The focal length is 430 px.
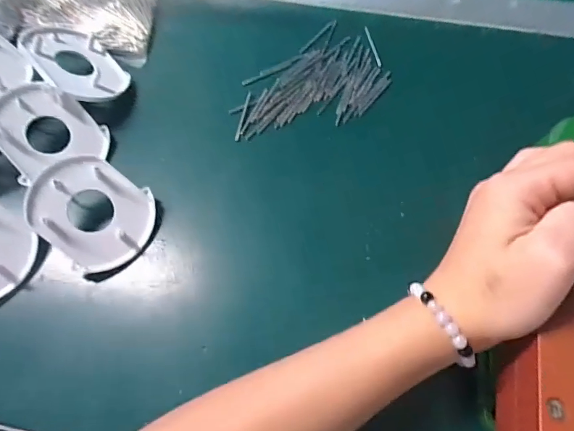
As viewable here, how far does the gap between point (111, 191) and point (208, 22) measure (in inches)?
7.31

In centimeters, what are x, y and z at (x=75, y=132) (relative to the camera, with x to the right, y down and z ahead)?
(-14.7, -5.8, 29.7)

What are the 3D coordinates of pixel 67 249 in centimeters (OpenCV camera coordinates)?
(-13.2, 2.0, 25.8)

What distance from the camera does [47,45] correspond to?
304mm

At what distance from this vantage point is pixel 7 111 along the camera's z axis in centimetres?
27.9

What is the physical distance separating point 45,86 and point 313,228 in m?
0.396

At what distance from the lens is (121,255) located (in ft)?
0.876

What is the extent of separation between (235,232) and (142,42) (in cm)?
28.6

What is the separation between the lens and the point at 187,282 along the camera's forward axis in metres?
0.524

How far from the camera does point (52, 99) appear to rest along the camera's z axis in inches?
11.44

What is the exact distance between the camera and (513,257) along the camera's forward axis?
0.170 meters

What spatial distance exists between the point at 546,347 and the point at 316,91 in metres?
0.224

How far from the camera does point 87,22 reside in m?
0.343

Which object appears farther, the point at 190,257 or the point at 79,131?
the point at 190,257

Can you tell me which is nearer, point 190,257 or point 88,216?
point 88,216

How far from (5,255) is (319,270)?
1.384ft

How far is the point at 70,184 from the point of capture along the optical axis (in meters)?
0.262

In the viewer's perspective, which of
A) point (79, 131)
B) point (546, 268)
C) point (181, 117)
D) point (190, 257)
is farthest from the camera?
point (190, 257)

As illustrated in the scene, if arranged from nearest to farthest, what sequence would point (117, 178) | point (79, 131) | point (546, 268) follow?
1. point (546, 268)
2. point (117, 178)
3. point (79, 131)

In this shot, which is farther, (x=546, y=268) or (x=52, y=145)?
(x=52, y=145)

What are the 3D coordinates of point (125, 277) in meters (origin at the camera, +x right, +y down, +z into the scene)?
(-0.170, 0.065, 0.450)

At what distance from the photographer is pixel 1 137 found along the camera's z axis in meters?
0.274

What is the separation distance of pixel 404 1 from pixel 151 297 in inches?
15.29
